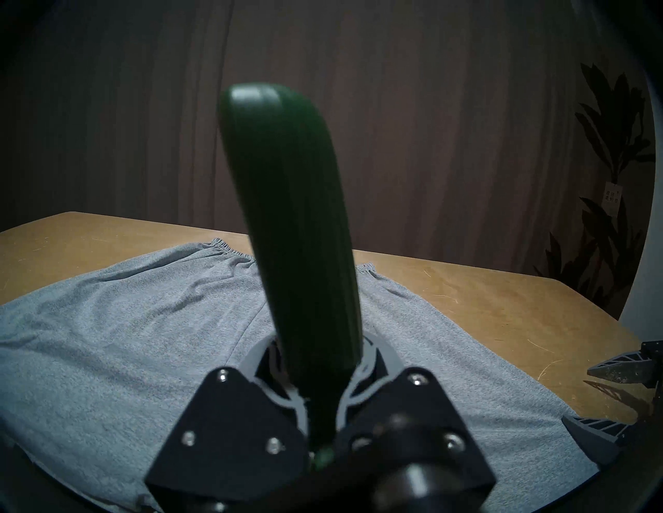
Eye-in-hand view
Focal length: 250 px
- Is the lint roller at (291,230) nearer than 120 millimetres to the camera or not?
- yep
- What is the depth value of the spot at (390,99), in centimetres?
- approx. 95.6 centimetres
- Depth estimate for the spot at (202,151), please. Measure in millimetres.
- approx. 1049 millimetres
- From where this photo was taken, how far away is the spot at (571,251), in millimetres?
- approx. 1048 millimetres
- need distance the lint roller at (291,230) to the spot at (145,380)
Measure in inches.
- approx. 6.5 inches
